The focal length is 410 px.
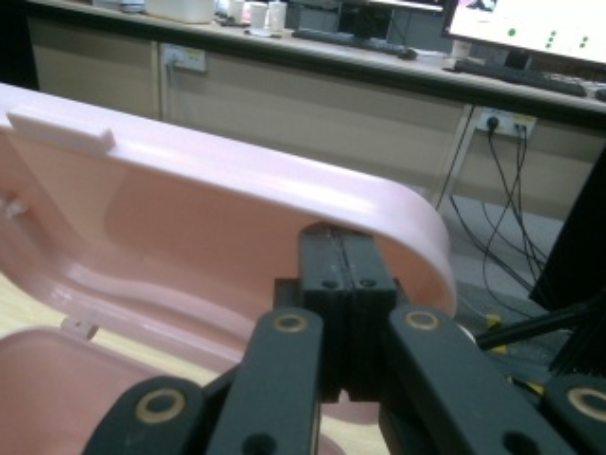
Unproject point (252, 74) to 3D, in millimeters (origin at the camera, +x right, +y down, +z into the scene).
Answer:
(-187, -566, 1520)

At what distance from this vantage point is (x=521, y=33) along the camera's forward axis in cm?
141.4

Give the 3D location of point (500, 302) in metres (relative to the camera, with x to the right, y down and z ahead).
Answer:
(0.729, 0.276, 1.526)

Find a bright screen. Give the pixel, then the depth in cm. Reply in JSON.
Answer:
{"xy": [544, 25], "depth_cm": 138.4}

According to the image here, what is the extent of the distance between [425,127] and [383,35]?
1.735 feet

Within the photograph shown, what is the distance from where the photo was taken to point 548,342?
1.378 meters

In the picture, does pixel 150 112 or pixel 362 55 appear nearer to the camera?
pixel 362 55

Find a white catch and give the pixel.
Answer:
(59, 129)

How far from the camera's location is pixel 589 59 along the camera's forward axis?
55.16 inches

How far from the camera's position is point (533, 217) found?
1546 millimetres

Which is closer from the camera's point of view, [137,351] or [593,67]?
[137,351]

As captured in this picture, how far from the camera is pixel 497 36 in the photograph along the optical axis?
4.717 ft

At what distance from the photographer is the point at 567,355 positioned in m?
1.203

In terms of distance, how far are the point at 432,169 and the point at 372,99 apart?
34.4cm

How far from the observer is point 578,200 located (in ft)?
3.693

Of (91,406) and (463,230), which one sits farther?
(463,230)

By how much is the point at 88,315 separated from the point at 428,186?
1472mm

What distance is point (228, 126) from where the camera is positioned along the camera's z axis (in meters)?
1.635

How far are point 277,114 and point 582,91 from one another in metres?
1.014
